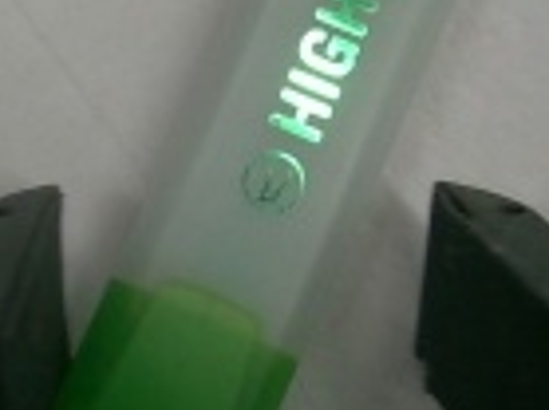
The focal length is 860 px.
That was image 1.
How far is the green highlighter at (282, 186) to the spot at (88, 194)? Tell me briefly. Roughly 1.1 inches.
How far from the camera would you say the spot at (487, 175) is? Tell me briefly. Its depth is about 4.6 inches.
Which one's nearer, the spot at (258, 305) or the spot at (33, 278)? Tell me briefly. The spot at (33, 278) is the nearer one.
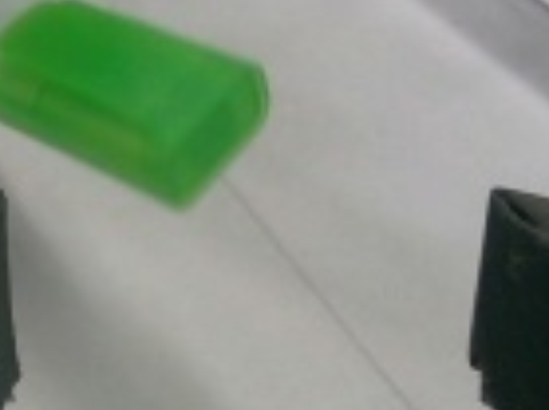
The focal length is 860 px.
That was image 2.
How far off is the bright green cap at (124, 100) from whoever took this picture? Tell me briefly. It's 4.8 inches away.
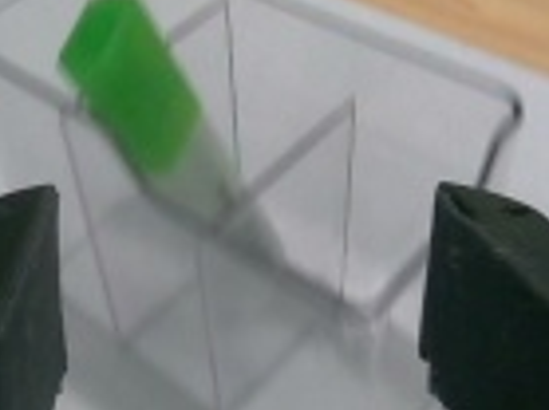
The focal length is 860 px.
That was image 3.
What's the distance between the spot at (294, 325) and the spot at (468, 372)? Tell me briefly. ~3.6 inches
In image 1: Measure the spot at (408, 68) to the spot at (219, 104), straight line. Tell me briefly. Approximately 1.0 inches.
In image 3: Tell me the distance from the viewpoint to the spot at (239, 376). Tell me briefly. I'd say 8.7 inches.
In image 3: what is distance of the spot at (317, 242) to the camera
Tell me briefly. I'd say 9.9 inches.
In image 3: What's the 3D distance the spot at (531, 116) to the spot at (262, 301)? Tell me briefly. Somewhere around 7.6 inches.
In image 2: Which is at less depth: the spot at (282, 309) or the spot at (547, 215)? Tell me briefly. The nearer one is the spot at (547, 215).
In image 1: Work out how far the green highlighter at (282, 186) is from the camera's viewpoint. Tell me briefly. It's 4.0 inches away.
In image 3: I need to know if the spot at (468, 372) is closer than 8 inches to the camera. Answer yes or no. yes
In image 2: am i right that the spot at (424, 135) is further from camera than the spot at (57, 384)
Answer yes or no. yes
